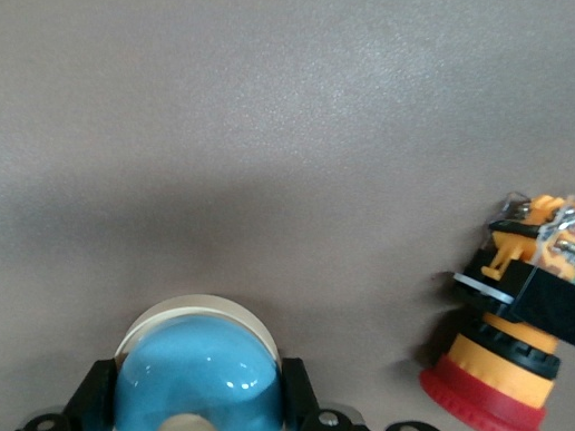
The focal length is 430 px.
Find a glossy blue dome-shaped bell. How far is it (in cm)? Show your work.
Location: (197, 403)
Opposite edges: (115, 390), (281, 390)
Span in pixels = 281 - 115 = 166 px
Actual span: about 5.2 cm
Depth = focal length * actual span / span in pixels = 430 * 5.2 / 166 = 13.5 cm
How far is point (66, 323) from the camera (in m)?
0.162
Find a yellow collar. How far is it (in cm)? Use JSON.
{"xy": [500, 370], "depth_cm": 12.8}
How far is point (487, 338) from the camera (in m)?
0.132
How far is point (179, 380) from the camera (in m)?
0.125
